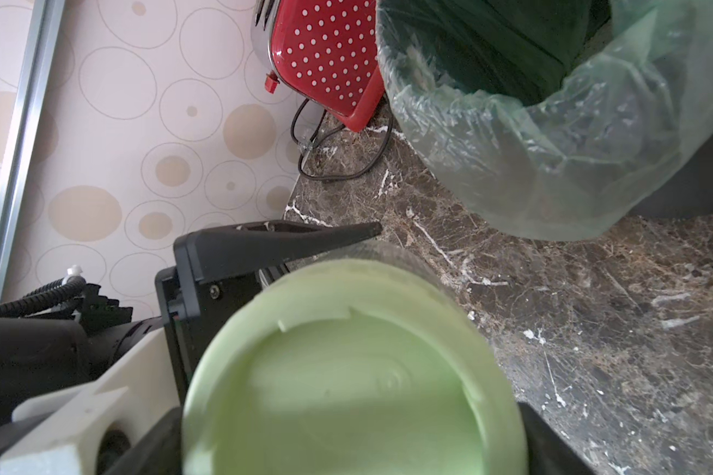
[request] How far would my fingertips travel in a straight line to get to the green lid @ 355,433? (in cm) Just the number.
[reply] 1.8
